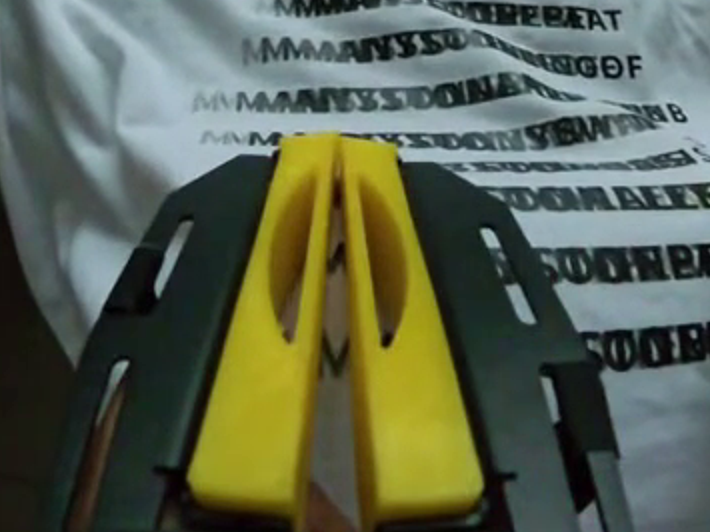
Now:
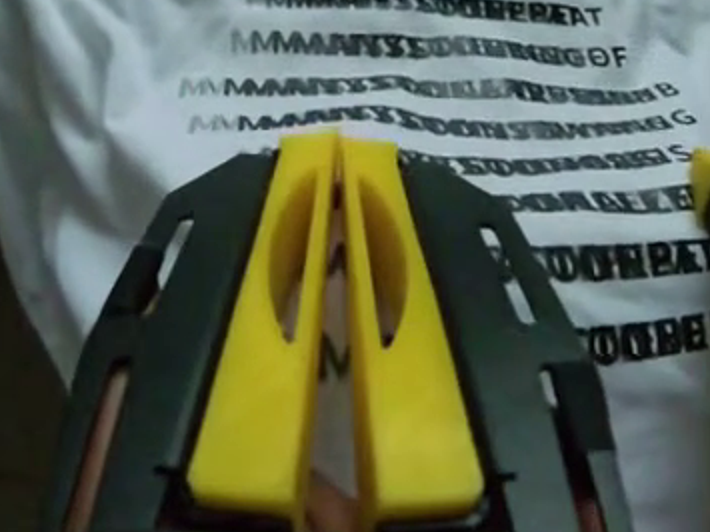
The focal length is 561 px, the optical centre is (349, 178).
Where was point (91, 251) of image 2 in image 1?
[106, 257]
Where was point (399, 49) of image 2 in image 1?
[411, 50]
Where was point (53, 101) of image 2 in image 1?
[64, 112]
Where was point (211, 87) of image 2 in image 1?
[223, 100]
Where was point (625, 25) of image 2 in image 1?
[646, 26]
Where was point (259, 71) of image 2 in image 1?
[270, 82]
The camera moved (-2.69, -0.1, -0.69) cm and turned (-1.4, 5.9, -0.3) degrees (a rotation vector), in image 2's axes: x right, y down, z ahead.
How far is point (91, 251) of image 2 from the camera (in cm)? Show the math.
In image 1: (106, 257)
Lens distortion: too large to triangulate
Estimated depth ~ 25.8 cm
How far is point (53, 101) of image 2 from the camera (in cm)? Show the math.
In image 1: (64, 112)
Lens distortion: too large to triangulate
Estimated depth ~ 25.1 cm
